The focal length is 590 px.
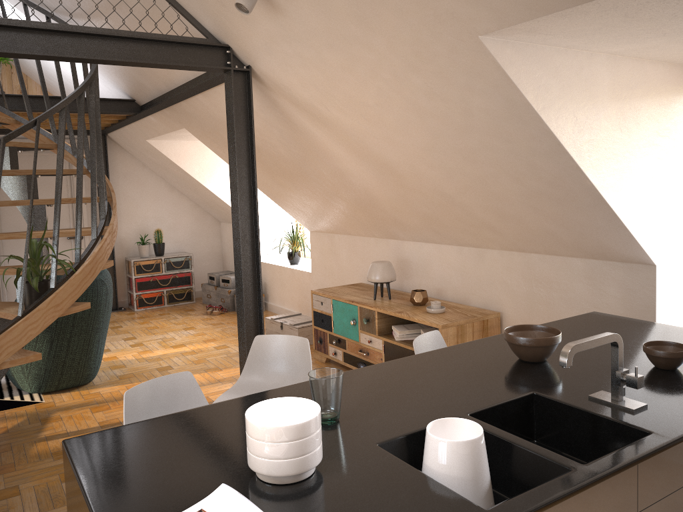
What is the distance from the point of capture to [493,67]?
2586 millimetres

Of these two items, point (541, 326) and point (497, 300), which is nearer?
point (541, 326)

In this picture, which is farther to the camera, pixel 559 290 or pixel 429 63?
pixel 559 290

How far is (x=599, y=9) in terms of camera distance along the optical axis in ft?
6.99

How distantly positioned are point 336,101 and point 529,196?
1277 millimetres

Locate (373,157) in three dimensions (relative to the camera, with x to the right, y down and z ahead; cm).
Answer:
(22, -50, 403)

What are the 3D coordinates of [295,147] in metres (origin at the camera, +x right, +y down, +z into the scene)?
(-0.36, -0.66, 4.63)

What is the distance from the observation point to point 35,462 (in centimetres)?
355

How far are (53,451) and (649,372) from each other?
11.3 feet

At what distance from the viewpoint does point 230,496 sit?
1.26 meters

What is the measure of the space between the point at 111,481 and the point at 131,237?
7167 mm

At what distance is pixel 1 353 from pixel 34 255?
2.22ft

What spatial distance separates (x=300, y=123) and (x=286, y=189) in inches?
61.8

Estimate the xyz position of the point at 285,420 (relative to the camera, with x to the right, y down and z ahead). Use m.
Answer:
(-0.14, 0.48, 1.51)

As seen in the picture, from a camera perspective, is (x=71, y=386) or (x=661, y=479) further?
(x=71, y=386)

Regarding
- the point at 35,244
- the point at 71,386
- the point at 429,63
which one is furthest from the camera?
the point at 71,386

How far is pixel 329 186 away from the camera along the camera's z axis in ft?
16.3

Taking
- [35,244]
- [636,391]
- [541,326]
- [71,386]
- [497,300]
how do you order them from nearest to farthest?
[636,391], [541,326], [35,244], [497,300], [71,386]

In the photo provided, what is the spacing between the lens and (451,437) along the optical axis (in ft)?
5.05

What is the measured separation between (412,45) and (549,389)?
165cm

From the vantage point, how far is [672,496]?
5.28ft

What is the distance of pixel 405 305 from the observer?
182 inches

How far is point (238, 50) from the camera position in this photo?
373cm
